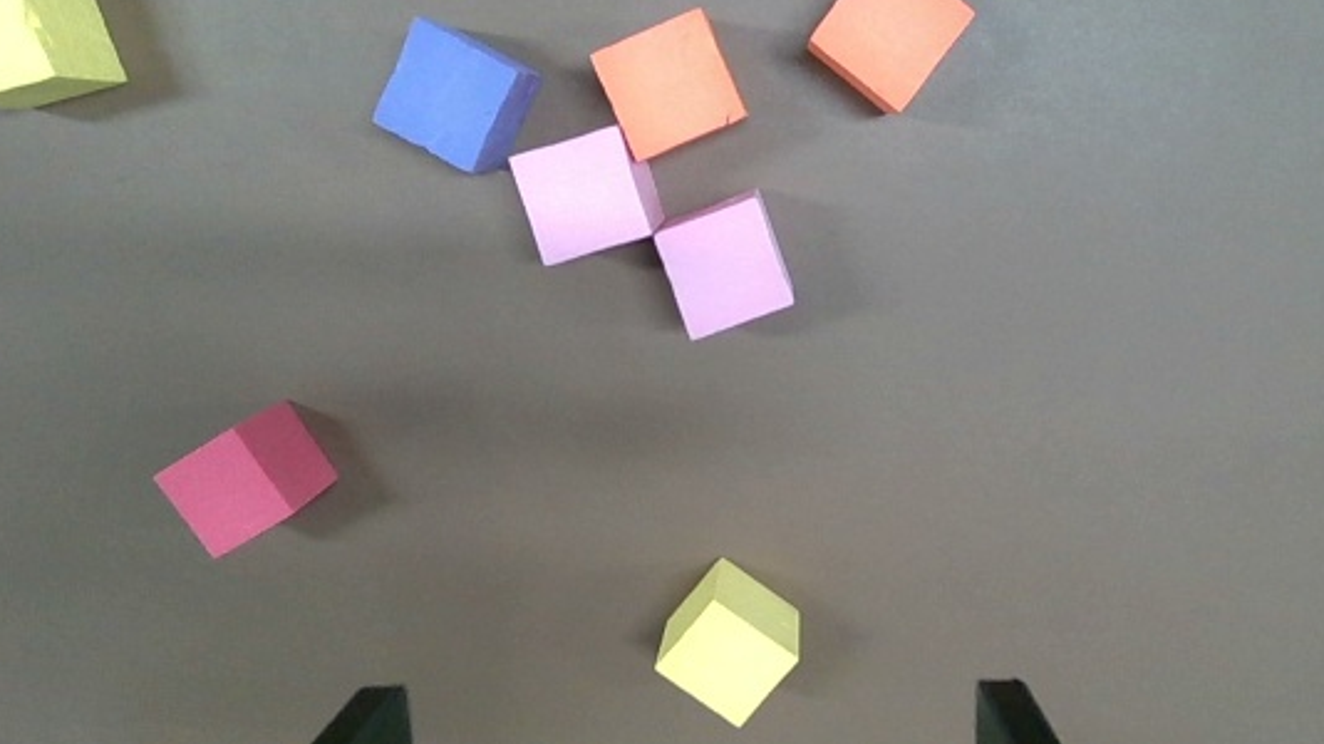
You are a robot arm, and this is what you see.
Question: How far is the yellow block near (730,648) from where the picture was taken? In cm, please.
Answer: 56.3 cm

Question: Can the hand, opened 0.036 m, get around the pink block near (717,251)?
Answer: no

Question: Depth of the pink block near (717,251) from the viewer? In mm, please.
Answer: 508 mm

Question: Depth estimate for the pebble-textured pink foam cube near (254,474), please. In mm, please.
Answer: 546 mm

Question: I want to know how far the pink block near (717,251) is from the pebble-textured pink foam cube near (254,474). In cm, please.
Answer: 29.7 cm

